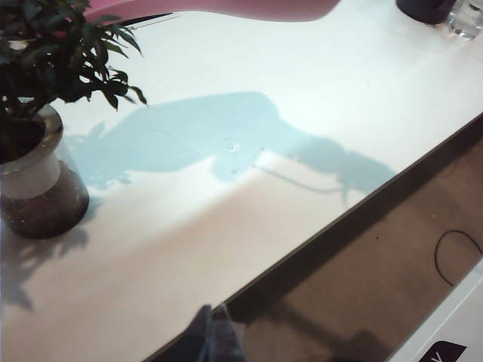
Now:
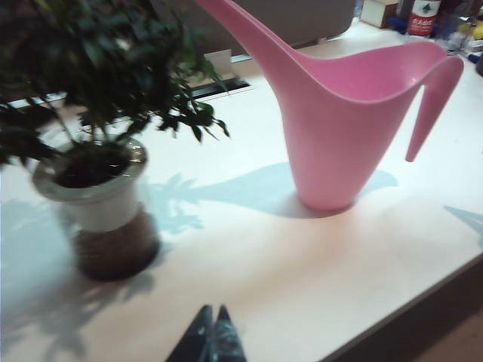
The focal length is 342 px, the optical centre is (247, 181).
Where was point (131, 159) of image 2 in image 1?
[46, 127]
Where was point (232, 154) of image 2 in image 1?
[157, 100]
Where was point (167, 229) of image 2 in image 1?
[93, 185]
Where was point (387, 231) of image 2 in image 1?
[298, 176]
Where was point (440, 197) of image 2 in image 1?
[345, 141]
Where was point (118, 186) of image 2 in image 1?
[35, 160]
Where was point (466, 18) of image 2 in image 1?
out of view
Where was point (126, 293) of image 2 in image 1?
[61, 249]
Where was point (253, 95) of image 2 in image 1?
[177, 27]
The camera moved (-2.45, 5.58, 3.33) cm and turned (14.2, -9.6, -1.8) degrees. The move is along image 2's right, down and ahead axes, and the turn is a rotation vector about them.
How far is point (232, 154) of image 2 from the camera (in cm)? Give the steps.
Match in image 1: (157, 100)
Lens distortion: small
With the camera's turn undone = (157, 100) rotated by (-14.2, 9.6, 1.8) degrees = (219, 186)
Parallax in y = 186 - 154 = 32 px
Pixels from centre = 186 - 181 = 5 px
Depth = (focal length · move down - pixels from centre · move ahead) / parallax = (342 · 5.58 - 5 · 3.33) / 32 = (1908.36 - 16.65) / 32 = 1891.71 / 32 = 59.1 cm
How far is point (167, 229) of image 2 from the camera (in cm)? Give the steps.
Match in image 1: (93, 185)
Lens distortion: small
With the camera's turn undone = (93, 185) rotated by (-14.2, 9.6, 1.8) degrees = (153, 265)
Parallax in y = 265 - 229 = 36 px
Pixels from centre = 265 - 181 = 84 px
Depth = (focal length · move down - pixels from centre · move ahead) / parallax = (342 · 5.58 - 84 · 3.33) / 36 = (1908.36 - 279.72) / 36 = 1628.64 / 36 = 45.2 cm
